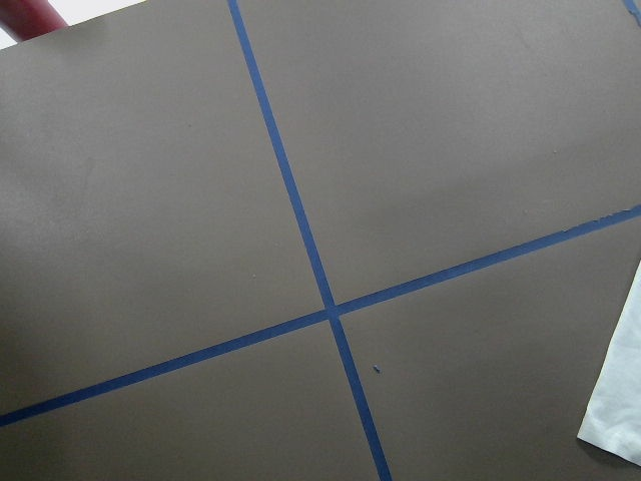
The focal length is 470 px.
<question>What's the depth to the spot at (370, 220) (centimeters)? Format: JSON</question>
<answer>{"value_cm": 45.4}</answer>
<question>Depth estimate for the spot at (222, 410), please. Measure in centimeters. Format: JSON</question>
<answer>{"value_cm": 42.2}</answer>
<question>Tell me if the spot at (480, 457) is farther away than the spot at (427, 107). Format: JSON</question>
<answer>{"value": false}</answer>
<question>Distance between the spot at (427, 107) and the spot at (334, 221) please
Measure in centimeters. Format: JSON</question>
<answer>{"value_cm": 15.4}</answer>
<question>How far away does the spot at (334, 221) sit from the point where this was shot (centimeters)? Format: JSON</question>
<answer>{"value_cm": 45.6}</answer>
